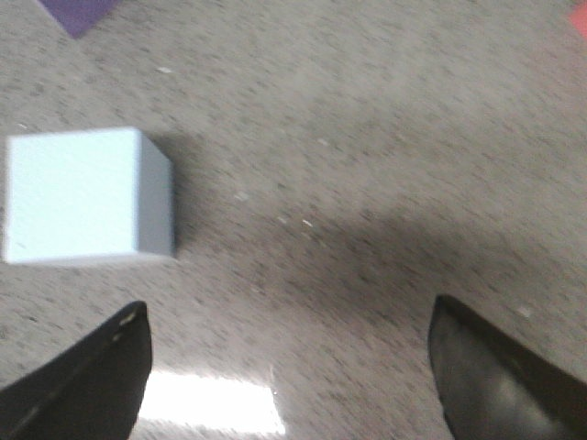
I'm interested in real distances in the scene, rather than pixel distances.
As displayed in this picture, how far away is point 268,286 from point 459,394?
176 mm

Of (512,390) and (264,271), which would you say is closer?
(512,390)

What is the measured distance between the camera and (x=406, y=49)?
28.6 centimetres

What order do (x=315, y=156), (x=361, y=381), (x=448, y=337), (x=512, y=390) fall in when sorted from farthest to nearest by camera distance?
(x=315, y=156) → (x=361, y=381) → (x=448, y=337) → (x=512, y=390)

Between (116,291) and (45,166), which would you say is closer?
(45,166)

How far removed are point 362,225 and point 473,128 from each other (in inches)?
3.61

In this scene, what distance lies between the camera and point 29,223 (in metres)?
0.202

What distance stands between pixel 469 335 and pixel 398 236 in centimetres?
18.1

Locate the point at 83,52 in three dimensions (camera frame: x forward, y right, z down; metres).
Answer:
(0.285, -0.130, -0.098)

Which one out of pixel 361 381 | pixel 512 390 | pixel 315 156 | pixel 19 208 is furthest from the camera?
pixel 315 156

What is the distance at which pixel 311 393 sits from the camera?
0.252 metres

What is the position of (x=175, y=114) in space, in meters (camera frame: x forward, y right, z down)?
(0.279, -0.071, -0.059)

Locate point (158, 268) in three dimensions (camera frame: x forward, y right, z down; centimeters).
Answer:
(26.3, -7.7, 3.4)

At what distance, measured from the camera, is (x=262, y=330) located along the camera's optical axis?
258 millimetres

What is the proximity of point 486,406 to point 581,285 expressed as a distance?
223 millimetres

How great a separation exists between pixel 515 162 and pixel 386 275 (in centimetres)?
10.5

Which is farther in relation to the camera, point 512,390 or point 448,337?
point 448,337

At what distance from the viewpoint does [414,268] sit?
26.4cm

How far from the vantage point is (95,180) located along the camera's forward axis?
0.206m

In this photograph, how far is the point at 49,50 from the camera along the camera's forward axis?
0.285 m

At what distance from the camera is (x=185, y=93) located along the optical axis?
281 mm

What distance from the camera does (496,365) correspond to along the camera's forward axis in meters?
0.080

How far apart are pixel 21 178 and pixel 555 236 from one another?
11.20 inches
